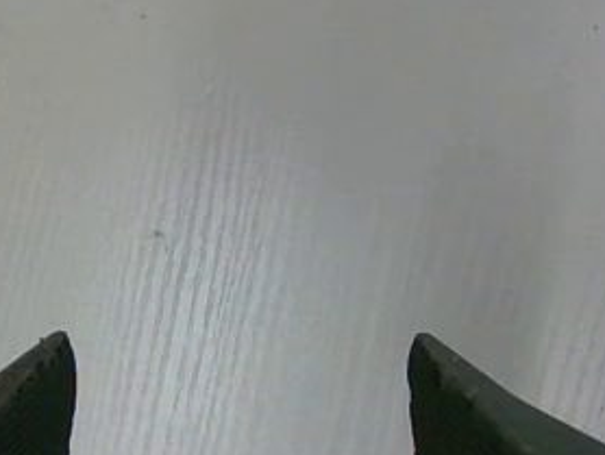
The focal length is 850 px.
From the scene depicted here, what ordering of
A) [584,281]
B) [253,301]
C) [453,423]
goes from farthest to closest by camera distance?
[253,301] → [584,281] → [453,423]

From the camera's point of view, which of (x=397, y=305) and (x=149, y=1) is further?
(x=149, y=1)

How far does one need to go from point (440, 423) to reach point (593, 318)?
138 mm

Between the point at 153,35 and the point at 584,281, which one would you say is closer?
the point at 584,281

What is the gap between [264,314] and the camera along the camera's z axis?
266 mm

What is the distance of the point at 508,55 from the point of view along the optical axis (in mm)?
253

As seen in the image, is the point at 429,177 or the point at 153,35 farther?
the point at 153,35

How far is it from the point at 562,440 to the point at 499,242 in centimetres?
15.8

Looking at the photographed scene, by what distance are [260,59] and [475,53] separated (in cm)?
6.6

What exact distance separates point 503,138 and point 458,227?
1.15 inches

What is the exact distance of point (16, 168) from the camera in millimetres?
287

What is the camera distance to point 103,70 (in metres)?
0.28

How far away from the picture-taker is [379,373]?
0.26 m

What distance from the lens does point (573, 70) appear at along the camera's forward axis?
24.9 cm

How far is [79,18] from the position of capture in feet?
0.93

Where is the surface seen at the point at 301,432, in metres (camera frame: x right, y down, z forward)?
(-0.001, 0.063, 0.263)

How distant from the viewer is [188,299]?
27.2 centimetres

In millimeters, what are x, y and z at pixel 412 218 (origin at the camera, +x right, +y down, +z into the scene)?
(33, -3, 258)

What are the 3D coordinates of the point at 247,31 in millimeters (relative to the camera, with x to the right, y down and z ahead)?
(-18, -62, 271)

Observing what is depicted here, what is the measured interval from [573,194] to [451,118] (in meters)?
0.04

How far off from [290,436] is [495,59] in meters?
0.13

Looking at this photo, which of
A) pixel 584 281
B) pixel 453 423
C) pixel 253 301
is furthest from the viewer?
pixel 253 301

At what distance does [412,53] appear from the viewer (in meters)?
0.26
